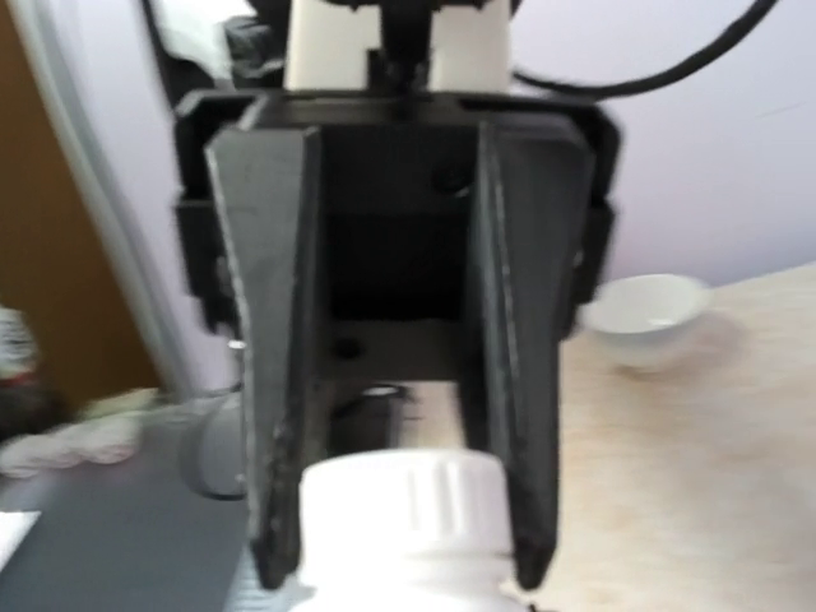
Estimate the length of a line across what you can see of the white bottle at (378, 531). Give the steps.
Real size ≈ 2.6 cm
Opposite edges: (302, 531), (509, 531)
Size in the image = 509 − 302 = 207 px
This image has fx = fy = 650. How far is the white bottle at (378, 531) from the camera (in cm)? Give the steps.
Depth = focal length × real size / size in the image = 650 × 2.6 / 207 = 8.2 cm
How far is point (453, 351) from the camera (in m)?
0.155
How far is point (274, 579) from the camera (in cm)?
8.1
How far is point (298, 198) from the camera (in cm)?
11.0
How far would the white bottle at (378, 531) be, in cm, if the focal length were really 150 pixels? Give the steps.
Depth = focal length × real size / size in the image = 150 × 2.6 / 207 = 1.9 cm
